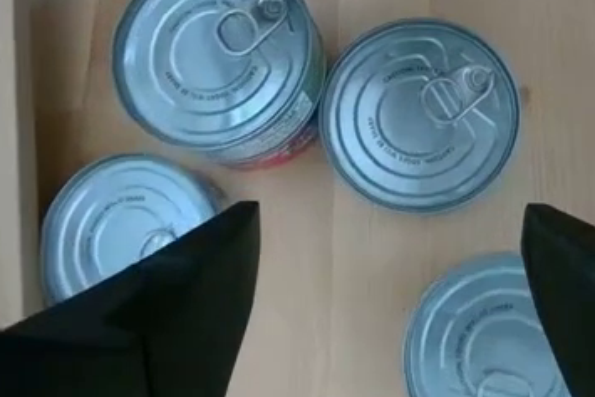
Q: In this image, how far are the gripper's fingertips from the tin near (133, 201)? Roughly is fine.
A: About 18 cm.
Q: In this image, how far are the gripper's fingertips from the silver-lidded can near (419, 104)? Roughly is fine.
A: About 13 cm.
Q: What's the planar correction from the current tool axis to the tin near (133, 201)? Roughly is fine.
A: 11 cm left, 6 cm down.
